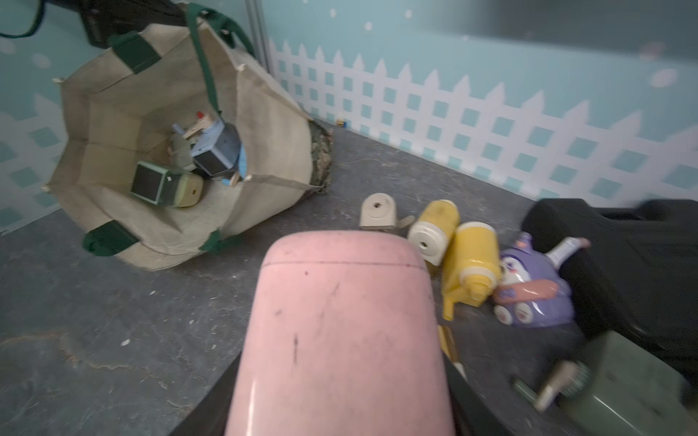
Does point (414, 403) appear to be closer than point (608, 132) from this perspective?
Yes

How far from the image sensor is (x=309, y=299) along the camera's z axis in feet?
0.229

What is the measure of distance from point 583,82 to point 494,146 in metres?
0.149

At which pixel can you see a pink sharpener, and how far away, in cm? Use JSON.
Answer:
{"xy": [340, 321], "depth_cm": 6.7}

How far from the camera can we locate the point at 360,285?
72 millimetres

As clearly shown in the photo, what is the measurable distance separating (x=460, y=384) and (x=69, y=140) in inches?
16.87

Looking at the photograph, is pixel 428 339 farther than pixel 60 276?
No

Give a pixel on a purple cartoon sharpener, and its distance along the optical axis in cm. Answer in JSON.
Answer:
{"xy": [532, 298], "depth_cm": 25.8}

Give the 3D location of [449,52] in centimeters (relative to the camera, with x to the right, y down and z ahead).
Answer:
(19.7, -28.2, 45.8)

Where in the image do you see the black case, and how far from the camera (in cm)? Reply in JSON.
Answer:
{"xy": [622, 256], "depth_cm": 28.9}

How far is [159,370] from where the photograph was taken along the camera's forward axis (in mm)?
271

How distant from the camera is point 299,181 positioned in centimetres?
37.1

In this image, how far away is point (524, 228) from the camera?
0.388 m

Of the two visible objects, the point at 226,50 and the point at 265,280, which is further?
the point at 226,50

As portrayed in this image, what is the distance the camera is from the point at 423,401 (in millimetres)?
61

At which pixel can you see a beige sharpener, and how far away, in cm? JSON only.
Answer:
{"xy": [377, 212], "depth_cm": 32.9}

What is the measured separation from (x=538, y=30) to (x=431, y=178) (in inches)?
10.28

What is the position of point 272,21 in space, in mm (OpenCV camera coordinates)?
(-196, -492, 671)

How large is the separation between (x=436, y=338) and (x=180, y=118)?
0.490m

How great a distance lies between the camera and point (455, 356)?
0.270 meters

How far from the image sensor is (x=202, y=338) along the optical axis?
0.294m
